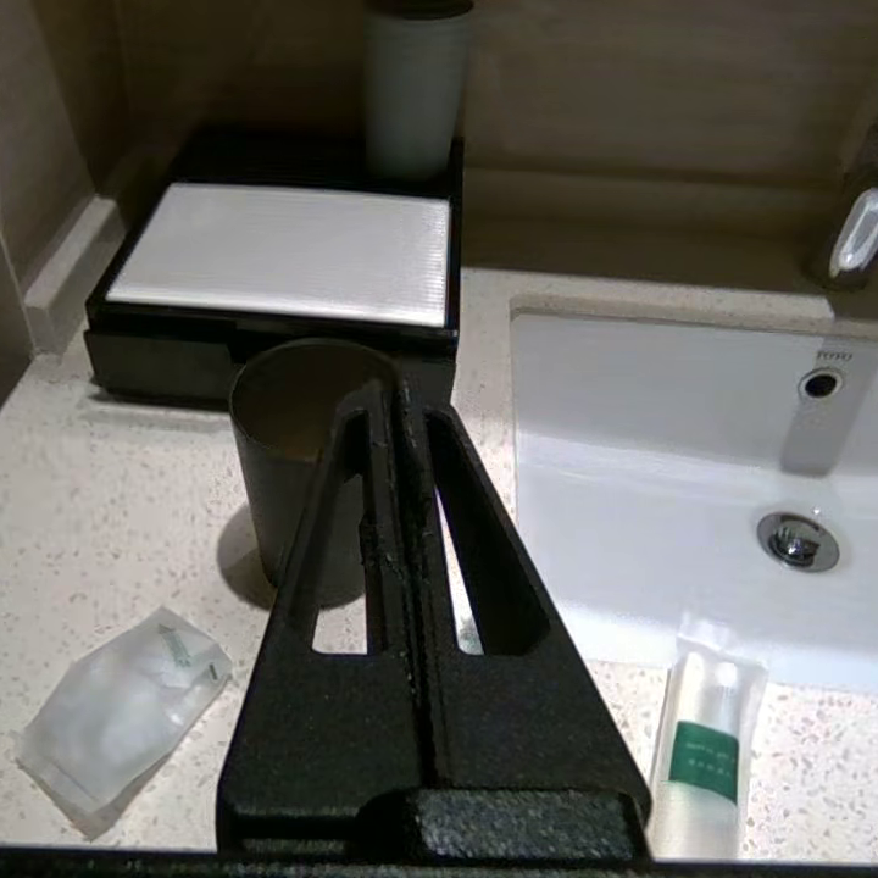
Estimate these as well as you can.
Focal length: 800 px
Input: I need the width of the pouch @ column 123, row 720. No need to be exact.
Output: The pouch @ column 123, row 720 measures 0.06 m across.
Input: For the packet @ column 701, row 756 and the box @ column 276, row 255, whose distance to the camera is larger?
Output: Given the packet @ column 701, row 756 and the box @ column 276, row 255, the farther one from the lens is the box.
Input: Please, the length of the pouch @ column 123, row 720? No need to be exact.
Output: At full length, the pouch @ column 123, row 720 measures close to 0.09 m.
